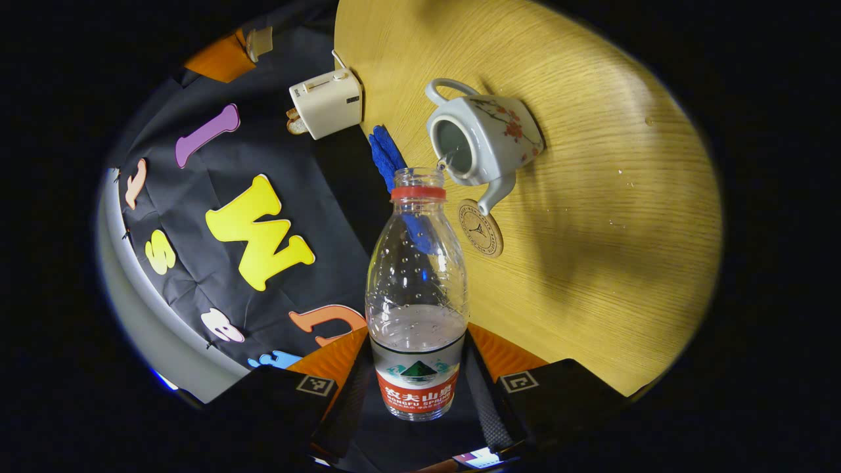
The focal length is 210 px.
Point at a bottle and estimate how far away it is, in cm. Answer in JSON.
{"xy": [416, 290], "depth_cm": 9.3}
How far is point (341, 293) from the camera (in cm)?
64.6
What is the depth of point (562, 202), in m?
0.134
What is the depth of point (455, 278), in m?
0.098
